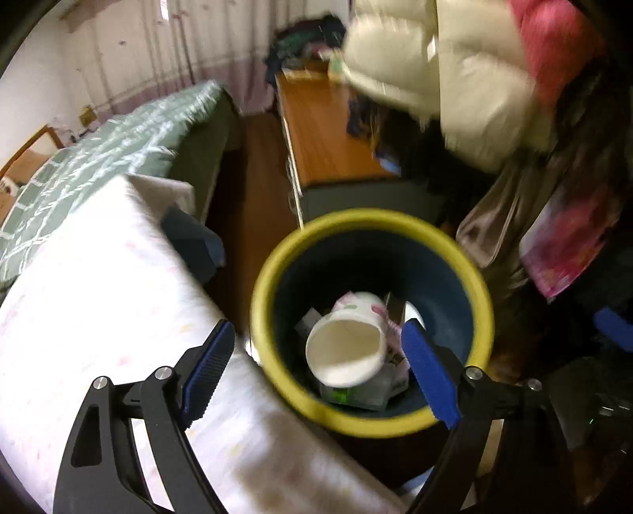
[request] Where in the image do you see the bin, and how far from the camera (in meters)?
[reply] (481, 312), 0.20m
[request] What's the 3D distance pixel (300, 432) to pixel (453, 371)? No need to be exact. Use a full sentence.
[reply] Pixel (453, 371) lies at a distance from pixel (300, 432) of about 0.10m.
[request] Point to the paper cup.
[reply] (348, 348)
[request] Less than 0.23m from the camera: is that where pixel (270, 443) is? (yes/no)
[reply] Yes.
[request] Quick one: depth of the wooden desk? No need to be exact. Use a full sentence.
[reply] The depth of the wooden desk is 0.71m.
